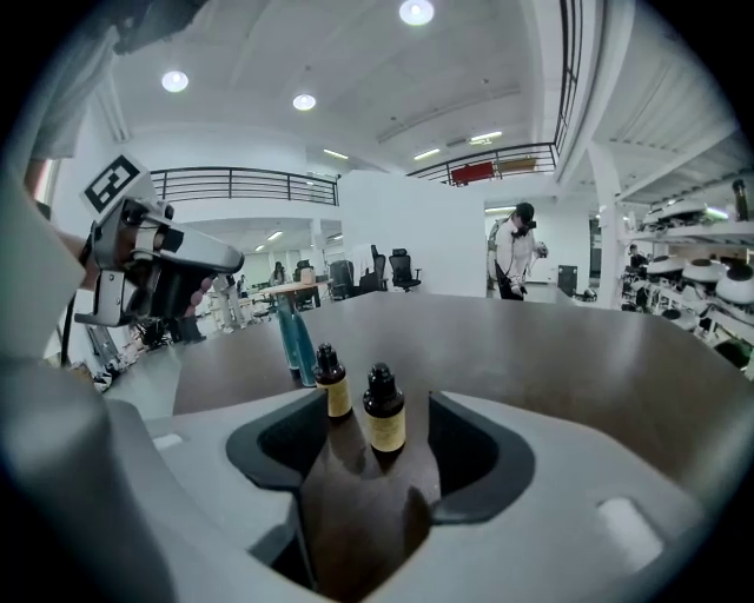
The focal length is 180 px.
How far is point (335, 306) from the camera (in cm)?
66.4
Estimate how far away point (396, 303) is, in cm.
64.0
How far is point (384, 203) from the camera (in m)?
3.89
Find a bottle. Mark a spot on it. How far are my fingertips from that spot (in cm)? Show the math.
Where the fingertips would meet: pixel (368, 388), depth ≈ 10.7 cm
Bottle: pixel (328, 371), depth ≈ 15.0 cm
Ahead = object depth - fingertip depth = 15.0 - 10.7 = 4.3 cm
Right of the fingertips ≈ -3.9 cm
Down from the fingertips ≈ 0.6 cm
Distance = sqrt(ahead^2 + right^2 + down^2) = sqrt(4.3^2 + (-3.9)^2 + 0.6^2) = 5.8 cm
